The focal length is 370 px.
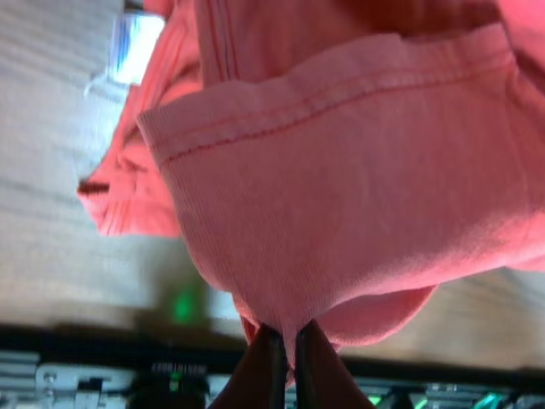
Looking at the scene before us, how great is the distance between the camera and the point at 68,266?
258 mm

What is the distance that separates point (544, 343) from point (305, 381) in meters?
0.479

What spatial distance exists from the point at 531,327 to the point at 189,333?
0.358m

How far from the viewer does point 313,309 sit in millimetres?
111

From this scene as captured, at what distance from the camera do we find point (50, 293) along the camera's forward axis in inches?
10.70

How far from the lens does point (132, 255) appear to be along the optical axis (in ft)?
0.847

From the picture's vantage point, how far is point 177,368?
0.305m

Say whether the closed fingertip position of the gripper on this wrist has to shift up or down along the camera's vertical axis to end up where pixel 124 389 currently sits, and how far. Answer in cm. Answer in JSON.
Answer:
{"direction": "down", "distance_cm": 11.5}

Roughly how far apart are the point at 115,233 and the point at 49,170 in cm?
5.1

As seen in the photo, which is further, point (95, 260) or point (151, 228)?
point (95, 260)

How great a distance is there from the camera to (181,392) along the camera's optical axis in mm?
301

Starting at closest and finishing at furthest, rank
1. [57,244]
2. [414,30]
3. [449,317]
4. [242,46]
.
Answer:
1. [242,46]
2. [414,30]
3. [57,244]
4. [449,317]

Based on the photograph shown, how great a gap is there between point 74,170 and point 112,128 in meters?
0.037

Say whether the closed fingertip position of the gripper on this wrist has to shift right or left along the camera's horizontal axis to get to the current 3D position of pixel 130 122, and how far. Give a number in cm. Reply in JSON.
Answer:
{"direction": "left", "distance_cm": 7.9}

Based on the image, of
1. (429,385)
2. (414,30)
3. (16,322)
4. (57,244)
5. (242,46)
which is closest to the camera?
(242,46)

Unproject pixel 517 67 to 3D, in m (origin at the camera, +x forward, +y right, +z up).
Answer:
(0.195, 0.135, 0.075)

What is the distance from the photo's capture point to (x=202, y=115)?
0.418ft

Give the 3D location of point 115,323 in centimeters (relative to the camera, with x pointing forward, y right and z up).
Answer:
(29.9, -12.5, -9.5)

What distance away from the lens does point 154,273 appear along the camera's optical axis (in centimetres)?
27.1

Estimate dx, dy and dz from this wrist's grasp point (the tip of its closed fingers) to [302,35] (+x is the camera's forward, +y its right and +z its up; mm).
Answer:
(72, 10, 110)

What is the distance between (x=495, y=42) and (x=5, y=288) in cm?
34.1

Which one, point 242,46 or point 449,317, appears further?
point 449,317

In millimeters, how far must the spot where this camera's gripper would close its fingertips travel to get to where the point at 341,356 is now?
305

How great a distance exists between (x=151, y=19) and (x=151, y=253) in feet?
0.493

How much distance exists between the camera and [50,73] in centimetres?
18.3

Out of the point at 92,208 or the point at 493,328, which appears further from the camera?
the point at 493,328

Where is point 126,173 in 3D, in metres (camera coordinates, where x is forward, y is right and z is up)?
(0.213, -0.082, 0.018)
